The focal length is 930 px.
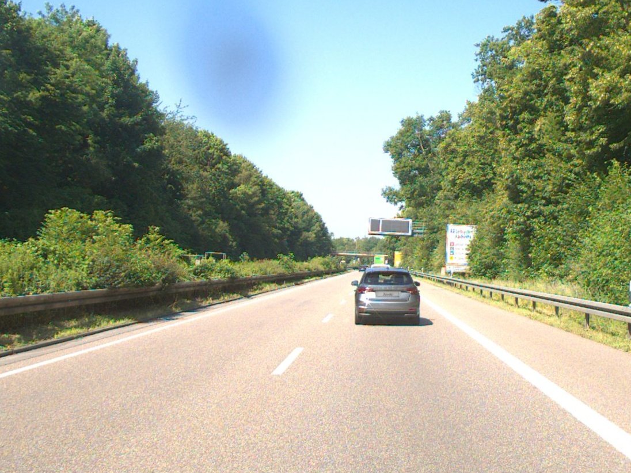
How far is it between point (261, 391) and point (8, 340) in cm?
704

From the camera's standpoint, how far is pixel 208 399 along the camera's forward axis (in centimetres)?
1087

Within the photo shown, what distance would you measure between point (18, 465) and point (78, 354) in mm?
9008

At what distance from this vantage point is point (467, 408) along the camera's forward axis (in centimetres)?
1012

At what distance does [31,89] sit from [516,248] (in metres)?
30.6

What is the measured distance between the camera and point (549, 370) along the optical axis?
13953 mm

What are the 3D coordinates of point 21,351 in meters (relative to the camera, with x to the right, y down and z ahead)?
(-4.93, 1.85, 16.15)

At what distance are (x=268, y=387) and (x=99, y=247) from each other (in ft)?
44.2

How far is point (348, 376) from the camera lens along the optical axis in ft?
43.0

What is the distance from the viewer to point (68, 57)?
64.6 m

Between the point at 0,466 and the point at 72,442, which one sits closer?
the point at 0,466

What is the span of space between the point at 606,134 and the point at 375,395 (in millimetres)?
36392

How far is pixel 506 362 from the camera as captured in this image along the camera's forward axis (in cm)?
1497

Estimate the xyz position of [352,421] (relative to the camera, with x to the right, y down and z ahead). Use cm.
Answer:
(37, 177, 926)

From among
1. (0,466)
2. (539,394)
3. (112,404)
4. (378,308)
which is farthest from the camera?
(378,308)

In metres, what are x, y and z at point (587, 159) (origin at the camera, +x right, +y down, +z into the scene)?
(11.98, -3.27, 40.21)

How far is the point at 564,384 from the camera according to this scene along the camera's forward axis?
12.2 m

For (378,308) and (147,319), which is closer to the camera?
(378,308)

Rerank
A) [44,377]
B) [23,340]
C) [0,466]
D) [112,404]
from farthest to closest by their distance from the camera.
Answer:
[23,340] → [44,377] → [112,404] → [0,466]

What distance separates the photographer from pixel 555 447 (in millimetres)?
7873

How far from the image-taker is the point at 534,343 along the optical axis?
18.9 metres

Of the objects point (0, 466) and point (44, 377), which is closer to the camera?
point (0, 466)

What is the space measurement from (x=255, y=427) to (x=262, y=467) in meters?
1.83
